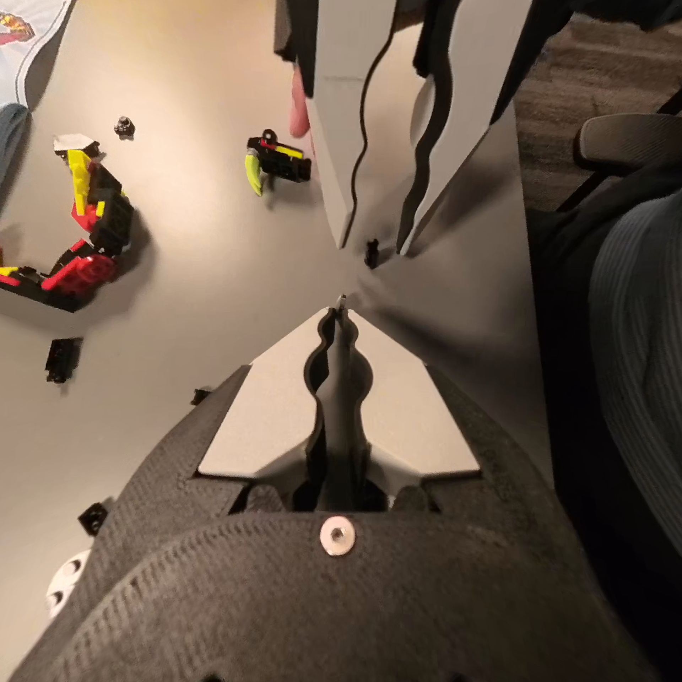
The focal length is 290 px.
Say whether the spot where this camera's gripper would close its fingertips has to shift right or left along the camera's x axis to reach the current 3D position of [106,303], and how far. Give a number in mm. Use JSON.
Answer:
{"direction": "left", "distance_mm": 129}

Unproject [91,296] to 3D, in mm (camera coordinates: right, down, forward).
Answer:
(-138, -25, 158)

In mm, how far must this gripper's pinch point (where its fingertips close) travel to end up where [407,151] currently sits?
136

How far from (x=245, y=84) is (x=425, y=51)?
14.9 centimetres

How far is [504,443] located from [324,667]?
0.06 m

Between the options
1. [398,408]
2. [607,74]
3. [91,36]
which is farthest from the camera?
[607,74]

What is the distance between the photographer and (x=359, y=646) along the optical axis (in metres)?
0.04

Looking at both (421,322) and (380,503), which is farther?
(421,322)

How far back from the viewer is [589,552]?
0.21 metres

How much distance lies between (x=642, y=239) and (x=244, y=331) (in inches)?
11.38

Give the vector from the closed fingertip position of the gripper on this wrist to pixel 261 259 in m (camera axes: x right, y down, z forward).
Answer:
(-0.048, -0.033, 0.018)

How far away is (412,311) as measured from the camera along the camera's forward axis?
16.5cm

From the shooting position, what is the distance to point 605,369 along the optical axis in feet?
0.65

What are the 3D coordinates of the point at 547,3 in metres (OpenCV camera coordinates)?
(0.069, -0.114, 0.096)

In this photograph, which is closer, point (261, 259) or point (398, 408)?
point (398, 408)

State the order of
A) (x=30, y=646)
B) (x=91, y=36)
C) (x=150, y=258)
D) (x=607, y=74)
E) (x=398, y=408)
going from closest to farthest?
1. (x=398, y=408)
2. (x=30, y=646)
3. (x=150, y=258)
4. (x=91, y=36)
5. (x=607, y=74)

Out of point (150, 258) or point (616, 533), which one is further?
point (616, 533)

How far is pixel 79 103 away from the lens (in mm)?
200

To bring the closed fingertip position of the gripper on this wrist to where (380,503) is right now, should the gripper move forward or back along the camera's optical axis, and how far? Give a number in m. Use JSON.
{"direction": "back", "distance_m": 0.018}

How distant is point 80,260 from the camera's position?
0.14m

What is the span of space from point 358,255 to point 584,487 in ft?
0.74

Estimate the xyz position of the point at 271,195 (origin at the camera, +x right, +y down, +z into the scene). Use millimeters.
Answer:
(-45, -94, 185)

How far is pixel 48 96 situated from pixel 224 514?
1.019ft

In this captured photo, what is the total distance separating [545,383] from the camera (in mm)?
230

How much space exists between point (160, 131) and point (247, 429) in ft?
0.76

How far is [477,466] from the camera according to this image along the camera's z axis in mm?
66

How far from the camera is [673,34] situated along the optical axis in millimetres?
1361
